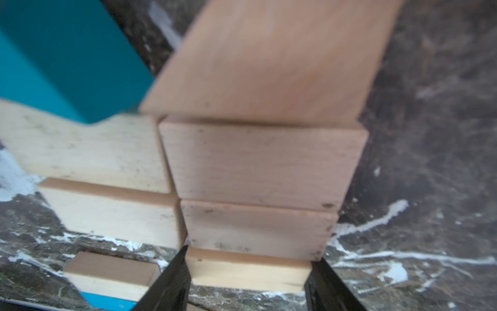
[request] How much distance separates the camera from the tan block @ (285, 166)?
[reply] It's roughly 0.053 m from the lens.
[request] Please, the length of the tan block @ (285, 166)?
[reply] About 0.058 m.
